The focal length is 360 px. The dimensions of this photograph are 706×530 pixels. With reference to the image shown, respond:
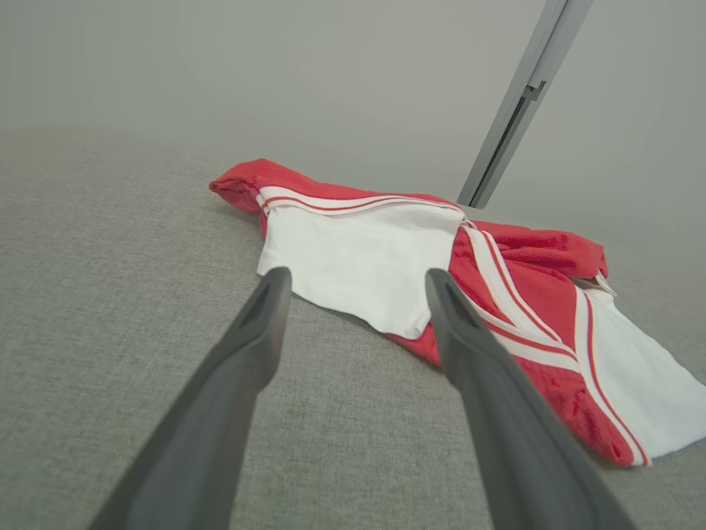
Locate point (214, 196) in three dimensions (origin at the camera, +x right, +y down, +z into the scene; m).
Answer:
(-0.117, -0.058, 0.310)

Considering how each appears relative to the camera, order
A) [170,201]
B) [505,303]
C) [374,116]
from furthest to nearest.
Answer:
1. [374,116]
2. [170,201]
3. [505,303]

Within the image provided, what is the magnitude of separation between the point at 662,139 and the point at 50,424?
92.6cm

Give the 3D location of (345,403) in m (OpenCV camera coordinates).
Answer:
(-0.004, 0.069, 0.182)

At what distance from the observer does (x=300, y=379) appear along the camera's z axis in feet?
0.61

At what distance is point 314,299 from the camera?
0.753 feet

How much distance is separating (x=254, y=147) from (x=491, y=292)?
0.60 metres

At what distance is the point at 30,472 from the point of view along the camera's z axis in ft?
0.44

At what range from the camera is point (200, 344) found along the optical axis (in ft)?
0.62

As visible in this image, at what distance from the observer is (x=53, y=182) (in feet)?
0.93

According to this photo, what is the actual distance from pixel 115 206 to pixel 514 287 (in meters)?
0.30

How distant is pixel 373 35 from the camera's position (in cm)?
58.2

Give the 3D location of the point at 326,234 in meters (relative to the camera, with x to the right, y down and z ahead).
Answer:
(-0.019, -0.022, 0.256)

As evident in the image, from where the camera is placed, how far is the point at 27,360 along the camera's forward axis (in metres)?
0.17

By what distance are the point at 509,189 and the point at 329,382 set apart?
67.7cm

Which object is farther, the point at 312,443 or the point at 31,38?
the point at 31,38

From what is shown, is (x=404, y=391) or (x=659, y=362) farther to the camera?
(x=659, y=362)

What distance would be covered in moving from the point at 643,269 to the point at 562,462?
463mm

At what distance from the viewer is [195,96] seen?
25.88 inches

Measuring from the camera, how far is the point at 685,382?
0.24 m

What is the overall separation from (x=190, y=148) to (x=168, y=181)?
0.321 feet

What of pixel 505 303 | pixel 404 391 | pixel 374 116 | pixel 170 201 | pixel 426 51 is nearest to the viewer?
pixel 404 391

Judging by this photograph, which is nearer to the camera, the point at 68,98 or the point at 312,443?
the point at 312,443
